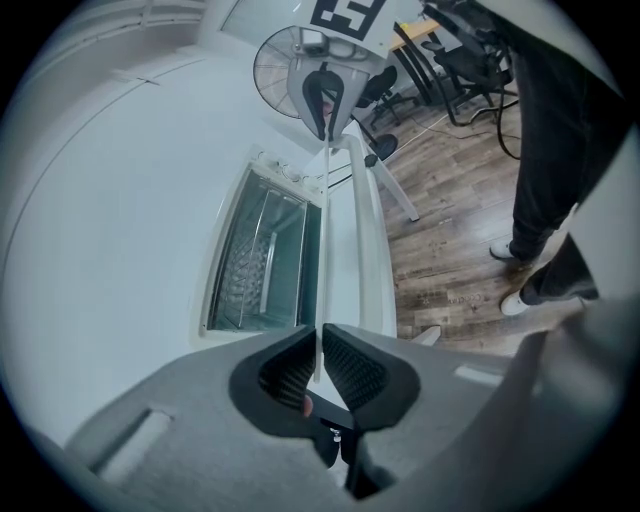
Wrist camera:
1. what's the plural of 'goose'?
it's 'geese'
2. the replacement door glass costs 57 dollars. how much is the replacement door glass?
it costs 57 dollars.
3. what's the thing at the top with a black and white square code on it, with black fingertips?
it looks like another gripper with a marker on it.
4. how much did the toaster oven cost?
can't tell from the photo
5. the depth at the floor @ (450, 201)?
79.0cm.
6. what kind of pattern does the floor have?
it has a wood grain pattern in planks.
